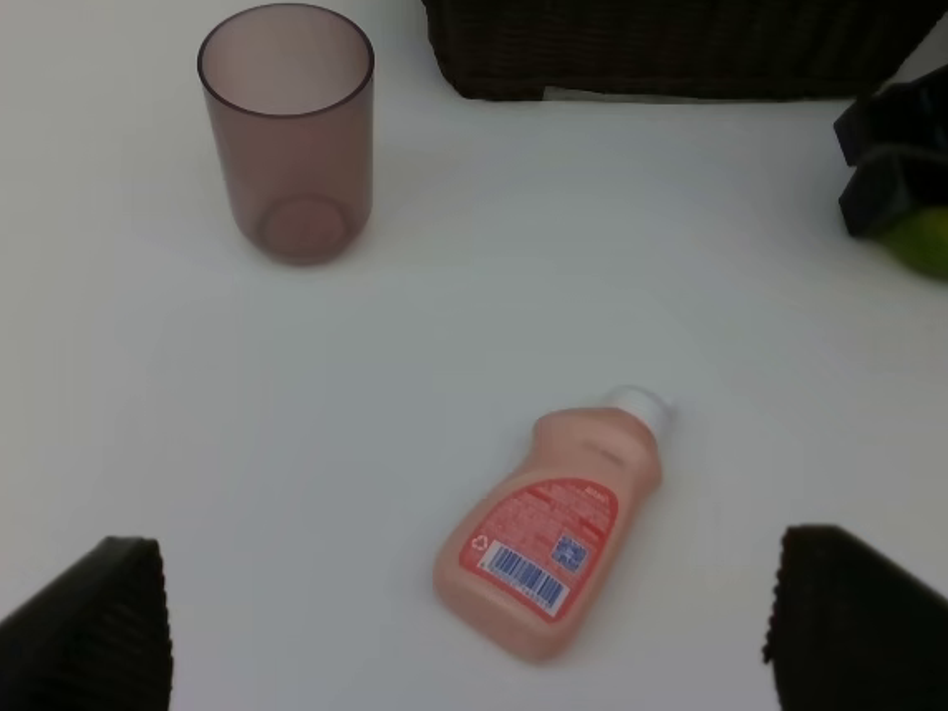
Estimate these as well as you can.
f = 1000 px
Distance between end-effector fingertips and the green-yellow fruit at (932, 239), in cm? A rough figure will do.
Approximately 39cm
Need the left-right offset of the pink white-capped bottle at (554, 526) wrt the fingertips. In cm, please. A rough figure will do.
4cm to the right
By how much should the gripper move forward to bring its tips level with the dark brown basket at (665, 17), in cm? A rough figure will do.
Approximately 39cm
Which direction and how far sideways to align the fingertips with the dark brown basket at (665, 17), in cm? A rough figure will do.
11cm to the right
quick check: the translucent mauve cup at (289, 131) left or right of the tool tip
Left
